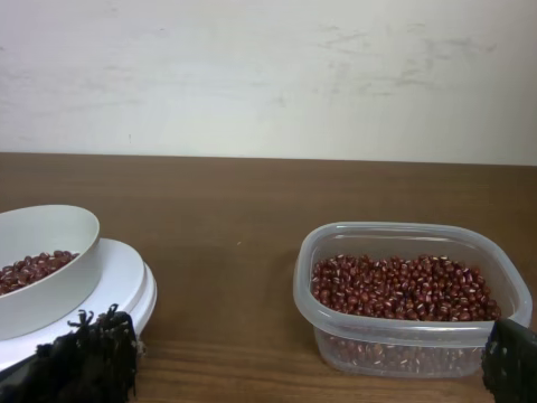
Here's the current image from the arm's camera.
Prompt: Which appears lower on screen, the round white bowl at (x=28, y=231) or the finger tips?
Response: The finger tips.

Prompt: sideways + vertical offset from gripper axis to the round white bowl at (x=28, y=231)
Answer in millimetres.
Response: Left by 250 millimetres; down by 83 millimetres.

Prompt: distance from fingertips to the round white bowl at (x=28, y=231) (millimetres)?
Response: Approx. 331 millimetres.

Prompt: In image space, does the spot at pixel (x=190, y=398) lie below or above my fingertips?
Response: Below.

